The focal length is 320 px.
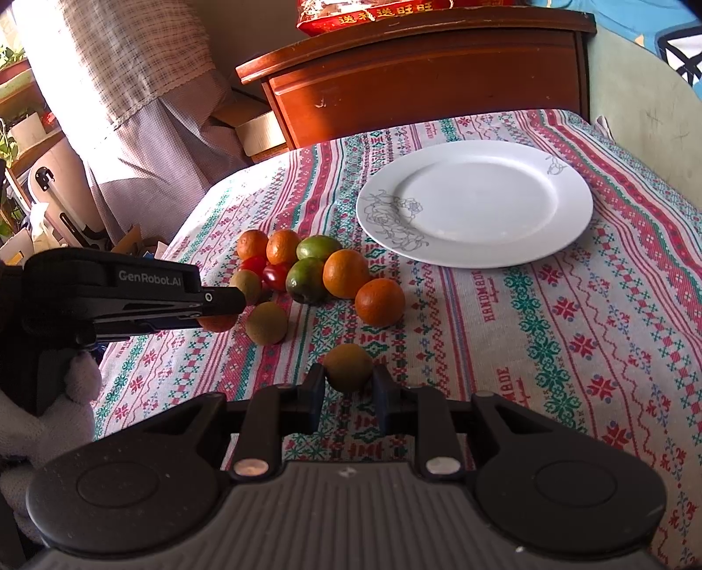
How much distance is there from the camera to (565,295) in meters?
0.168

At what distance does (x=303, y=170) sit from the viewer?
0.405m

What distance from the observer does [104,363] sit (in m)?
0.253

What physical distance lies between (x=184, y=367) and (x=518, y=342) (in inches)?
8.93

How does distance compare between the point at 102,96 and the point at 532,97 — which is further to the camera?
the point at 102,96

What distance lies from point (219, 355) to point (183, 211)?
49.8cm

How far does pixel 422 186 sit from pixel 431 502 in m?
0.285

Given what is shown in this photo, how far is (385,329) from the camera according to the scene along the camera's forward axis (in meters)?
0.195

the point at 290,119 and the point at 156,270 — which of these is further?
the point at 290,119

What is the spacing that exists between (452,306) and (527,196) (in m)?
0.136

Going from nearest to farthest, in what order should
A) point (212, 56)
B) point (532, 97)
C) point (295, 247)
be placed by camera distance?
point (295, 247)
point (532, 97)
point (212, 56)

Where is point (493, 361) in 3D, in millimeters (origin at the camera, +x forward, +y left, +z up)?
(156, -77, -35)

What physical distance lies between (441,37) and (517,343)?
1.222 feet

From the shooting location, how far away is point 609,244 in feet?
0.587

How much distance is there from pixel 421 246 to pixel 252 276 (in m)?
0.127

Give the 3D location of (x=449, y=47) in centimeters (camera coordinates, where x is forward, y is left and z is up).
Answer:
(30.6, -12.9, 30.9)

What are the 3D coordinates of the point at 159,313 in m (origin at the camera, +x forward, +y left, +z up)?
(0.135, 0.087, -0.009)

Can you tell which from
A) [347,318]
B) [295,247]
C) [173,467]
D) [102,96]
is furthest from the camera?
[102,96]

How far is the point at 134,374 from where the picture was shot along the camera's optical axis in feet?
0.759

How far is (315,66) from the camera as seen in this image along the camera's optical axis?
1.169 ft

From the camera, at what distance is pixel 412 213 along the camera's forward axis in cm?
26.4

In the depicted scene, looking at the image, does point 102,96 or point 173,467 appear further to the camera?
point 102,96

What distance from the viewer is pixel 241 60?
0.682 m
